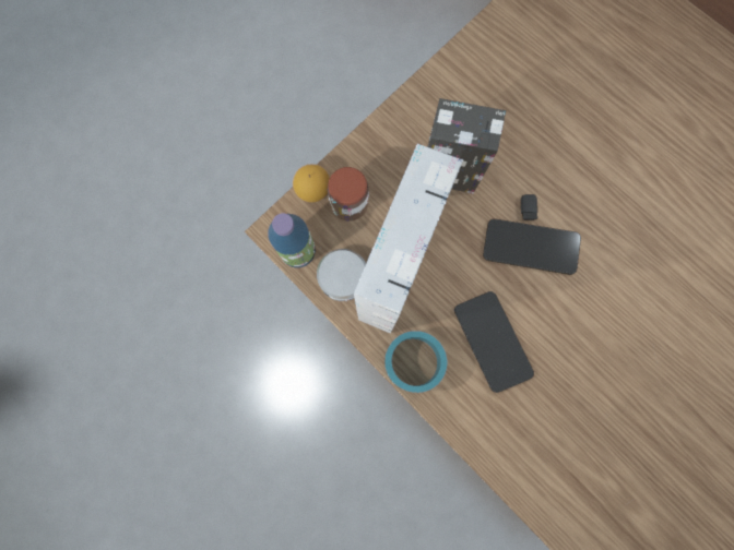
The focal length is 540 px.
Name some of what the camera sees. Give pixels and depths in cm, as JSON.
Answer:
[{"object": "phone", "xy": [532, 247], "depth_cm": 91.5}, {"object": "plug", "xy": [529, 206], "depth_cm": 92.2}, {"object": "jar", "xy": [347, 193], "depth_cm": 84.1}]

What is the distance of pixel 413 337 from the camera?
0.866 m

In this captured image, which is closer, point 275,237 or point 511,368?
point 275,237

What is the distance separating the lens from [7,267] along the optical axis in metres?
1.844

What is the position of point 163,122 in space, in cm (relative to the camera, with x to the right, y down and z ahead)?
(-75.8, -56.8, 194.4)

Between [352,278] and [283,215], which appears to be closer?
[283,215]

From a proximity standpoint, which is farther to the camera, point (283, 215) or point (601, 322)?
point (601, 322)

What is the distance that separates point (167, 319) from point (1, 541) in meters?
0.896

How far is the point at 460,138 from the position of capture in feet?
2.519

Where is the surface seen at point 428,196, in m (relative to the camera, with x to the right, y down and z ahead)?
(0.071, -0.091, 0.632)

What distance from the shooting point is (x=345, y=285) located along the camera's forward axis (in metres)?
0.877

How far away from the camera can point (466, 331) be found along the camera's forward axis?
88.9cm

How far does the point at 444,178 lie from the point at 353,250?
317 mm

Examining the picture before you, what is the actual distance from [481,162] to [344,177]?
20.8 centimetres

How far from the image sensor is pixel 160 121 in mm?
1945

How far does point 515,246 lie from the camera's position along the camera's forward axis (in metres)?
0.915

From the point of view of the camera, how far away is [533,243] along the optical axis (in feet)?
3.005

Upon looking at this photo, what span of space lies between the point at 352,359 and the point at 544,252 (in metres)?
0.986
